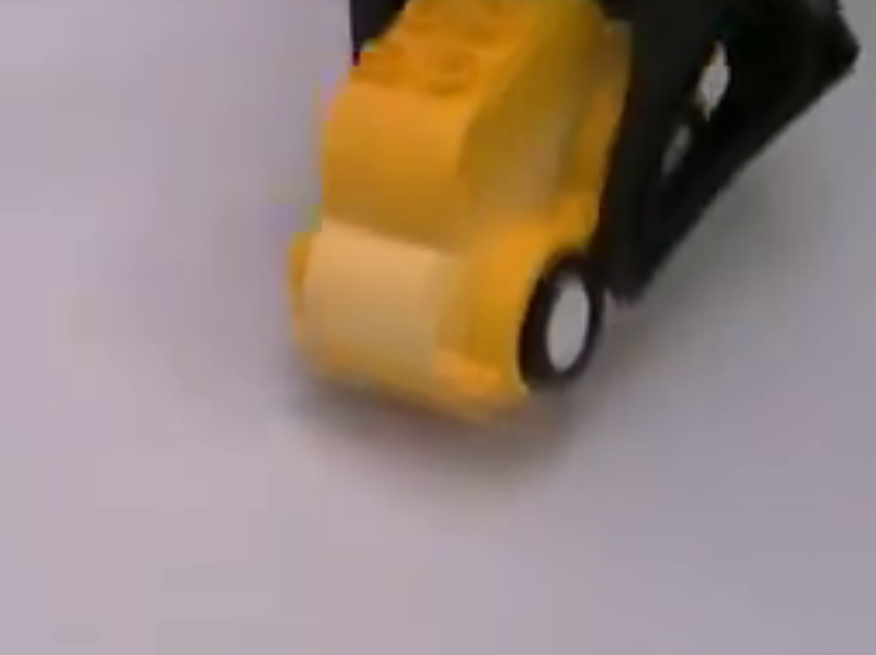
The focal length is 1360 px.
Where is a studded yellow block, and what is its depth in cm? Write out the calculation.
Pixel: (438, 272)
Endpoints: (322, 180), (597, 212)
Size in the image = √((597 − 322)² + (212 − 180)²) = 277 px
True size ≈ 5.4 cm
Distance = focal length × true size / size in the image = 1360 × 5.4 / 277 = 26.5 cm
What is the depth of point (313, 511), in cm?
27.1
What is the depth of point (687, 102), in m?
0.257
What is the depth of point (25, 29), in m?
0.446
